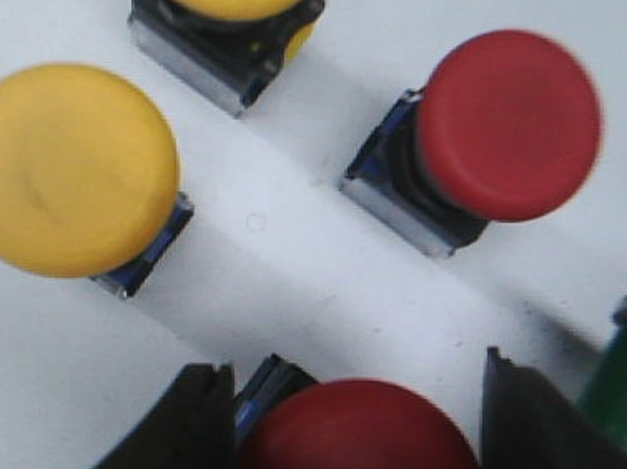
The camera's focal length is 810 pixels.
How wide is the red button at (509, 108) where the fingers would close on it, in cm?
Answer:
I'd estimate 3.8 cm.
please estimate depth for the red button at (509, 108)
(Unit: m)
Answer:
I'd estimate 0.161 m.
